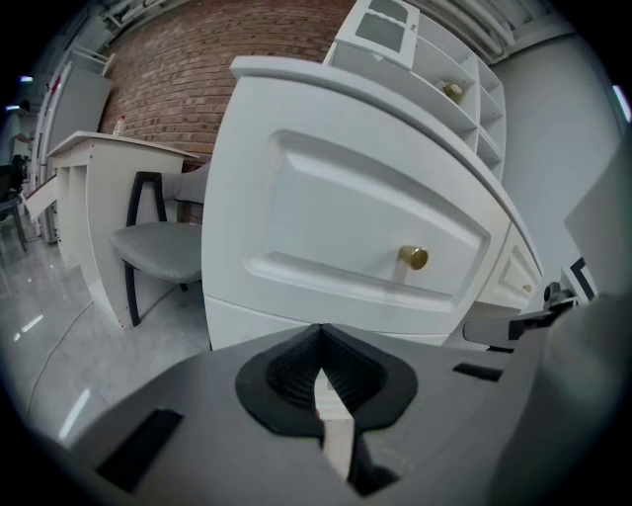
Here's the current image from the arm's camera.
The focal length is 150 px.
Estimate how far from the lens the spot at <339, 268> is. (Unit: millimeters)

137 mm

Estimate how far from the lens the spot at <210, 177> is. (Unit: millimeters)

103 mm

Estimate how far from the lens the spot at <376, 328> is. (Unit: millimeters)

167 mm

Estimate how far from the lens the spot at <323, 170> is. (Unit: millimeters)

108 mm

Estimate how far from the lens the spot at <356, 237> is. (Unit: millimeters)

127 mm

